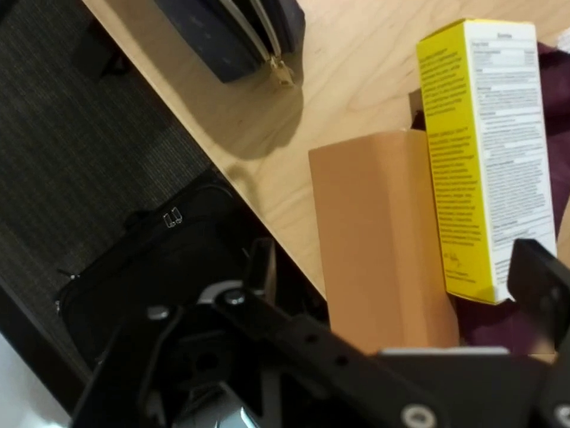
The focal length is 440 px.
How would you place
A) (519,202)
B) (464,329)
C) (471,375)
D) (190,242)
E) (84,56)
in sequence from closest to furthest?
(471,375) < (519,202) < (464,329) < (190,242) < (84,56)

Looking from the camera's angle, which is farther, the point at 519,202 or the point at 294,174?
the point at 294,174

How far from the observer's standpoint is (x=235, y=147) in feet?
0.870

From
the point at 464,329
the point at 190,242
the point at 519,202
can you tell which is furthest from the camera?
the point at 190,242

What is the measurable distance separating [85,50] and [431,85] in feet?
3.303

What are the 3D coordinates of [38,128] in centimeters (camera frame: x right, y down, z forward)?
(-60.2, -21.1, 111.2)

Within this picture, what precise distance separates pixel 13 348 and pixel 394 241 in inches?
45.33

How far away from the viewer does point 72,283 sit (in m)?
0.927

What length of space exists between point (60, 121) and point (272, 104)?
1014 millimetres

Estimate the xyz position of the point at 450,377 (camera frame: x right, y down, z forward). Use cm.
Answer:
(3.4, 3.4, 8.8)

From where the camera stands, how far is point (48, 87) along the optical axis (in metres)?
1.102

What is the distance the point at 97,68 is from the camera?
101.8 cm

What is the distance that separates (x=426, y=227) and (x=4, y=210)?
3.973 feet

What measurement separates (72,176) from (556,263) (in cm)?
116.1

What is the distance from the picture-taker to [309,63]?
10.07 inches

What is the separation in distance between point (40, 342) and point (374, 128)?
3.781ft

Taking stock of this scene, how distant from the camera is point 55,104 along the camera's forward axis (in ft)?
3.617

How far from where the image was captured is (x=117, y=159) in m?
1.098

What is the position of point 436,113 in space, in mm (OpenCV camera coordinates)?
(75, -50, 211)

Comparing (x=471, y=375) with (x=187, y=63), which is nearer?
(x=471, y=375)

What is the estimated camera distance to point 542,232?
0.692 ft

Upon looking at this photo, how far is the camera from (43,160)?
3.672 ft
